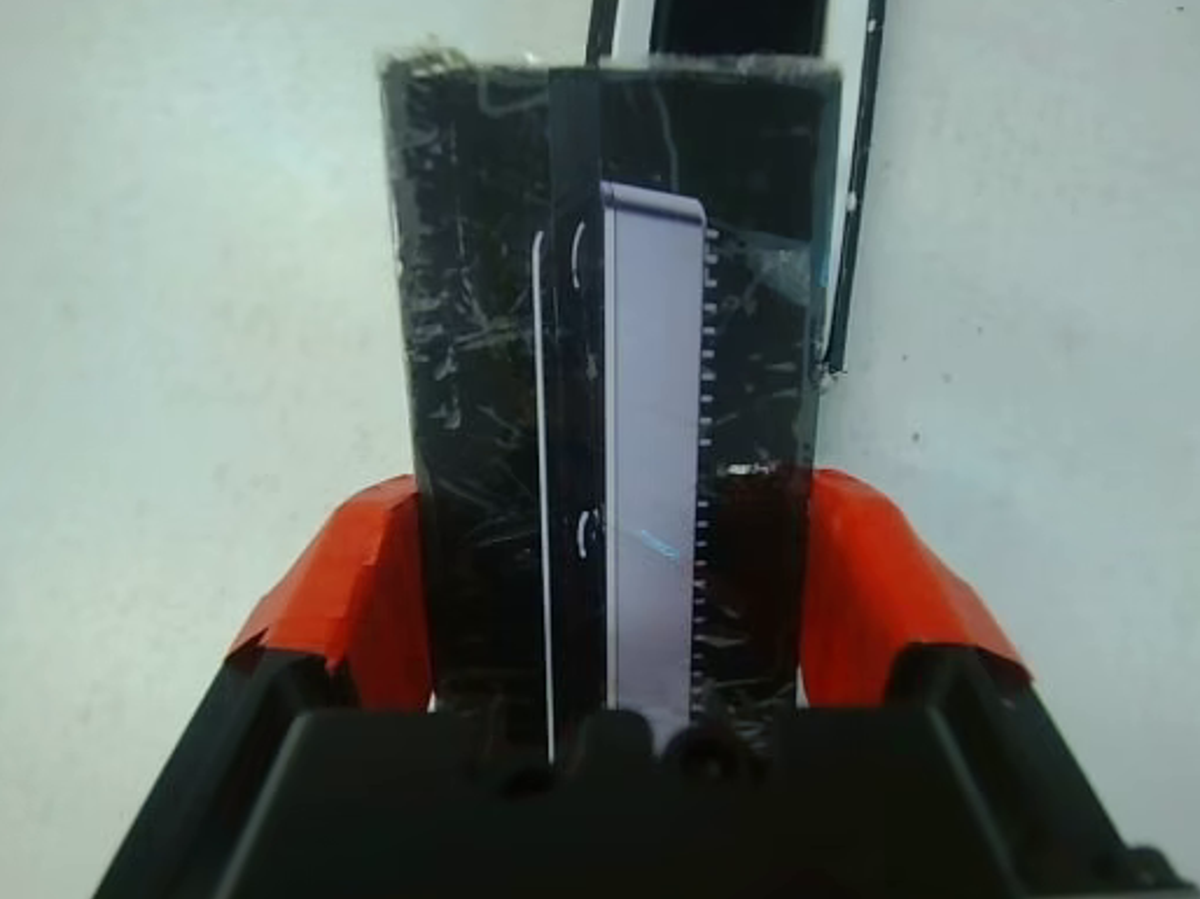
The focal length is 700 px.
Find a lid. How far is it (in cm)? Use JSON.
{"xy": [615, 251], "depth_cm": 9.2}
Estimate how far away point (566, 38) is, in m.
0.147
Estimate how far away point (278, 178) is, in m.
0.142
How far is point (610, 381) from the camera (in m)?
0.097
